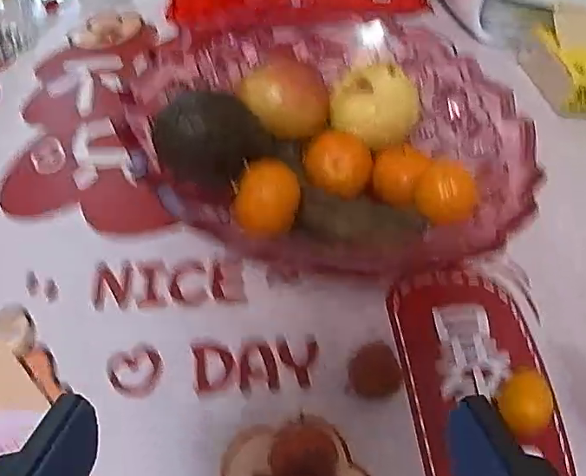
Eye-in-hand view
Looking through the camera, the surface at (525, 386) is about 0.263m away.
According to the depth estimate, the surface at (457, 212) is 0.302m from the camera.
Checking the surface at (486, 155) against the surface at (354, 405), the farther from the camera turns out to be the surface at (486, 155).
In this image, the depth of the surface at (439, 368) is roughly 0.295m.
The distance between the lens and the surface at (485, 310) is 0.324m.
